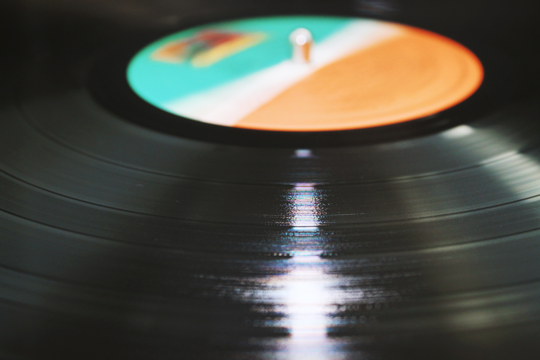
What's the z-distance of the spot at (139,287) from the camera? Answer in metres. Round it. about 0.15 m
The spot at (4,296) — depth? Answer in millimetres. about 147 mm
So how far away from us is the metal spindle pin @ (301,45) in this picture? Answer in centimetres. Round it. about 23 cm
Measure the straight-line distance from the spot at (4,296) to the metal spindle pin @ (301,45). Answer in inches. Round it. about 5 in
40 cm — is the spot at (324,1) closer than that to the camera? yes
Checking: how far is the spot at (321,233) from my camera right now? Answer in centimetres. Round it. about 16 cm
